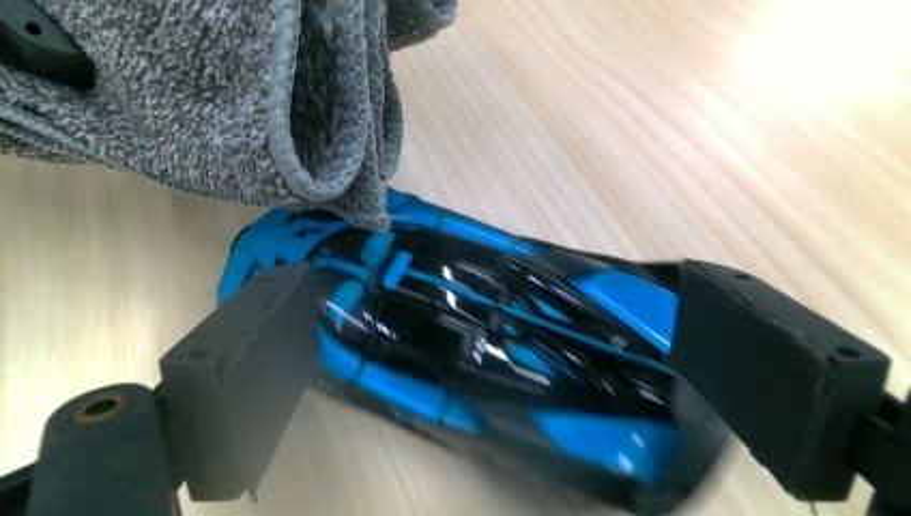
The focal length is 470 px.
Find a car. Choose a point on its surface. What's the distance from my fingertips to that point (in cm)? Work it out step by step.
Where the fingertips would meet: pixel (491, 284), depth ≈ 11.2 cm
Car: pixel (495, 334), depth ≈ 12.0 cm
Forward = object depth - fingertip depth = 12.0 - 11.2 = 0.8 cm
Right of the fingertips ≈ 0.2 cm
Down from the fingertips ≈ 1.3 cm
Distance = √(forward² + right² + down²) = √(0.8² + 0.2² + 1.3²) = 1.5 cm
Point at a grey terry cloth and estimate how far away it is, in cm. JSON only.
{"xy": [241, 106], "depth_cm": 9.5}
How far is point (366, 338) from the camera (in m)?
0.125
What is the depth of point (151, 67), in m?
0.104
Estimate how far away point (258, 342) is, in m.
0.067
